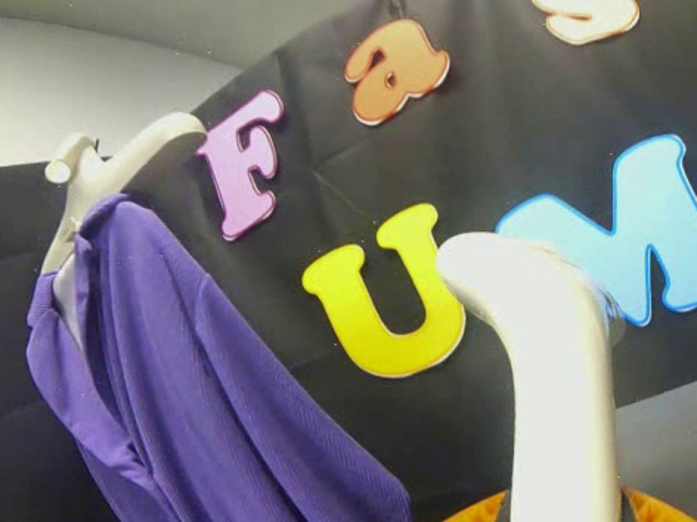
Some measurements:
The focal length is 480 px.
Q1. what's the real distance the surface at (188, 244) to the white garment steamer at (560, 447)
A1. Around 1149 millimeters

Q2. How far back from the lens is the white garment steamer at (560, 447)?
A2. Around 106 millimeters

Q3. Estimate depth: the surface at (411, 42).
A3. Around 897 millimeters

Q4. Give me the depth of the surface at (188, 244).
A4. Around 1155 millimeters

Q5. Do you think the surface at (312, 488) or the surface at (427, 317) is closer to the camera?
A5. The surface at (312, 488)

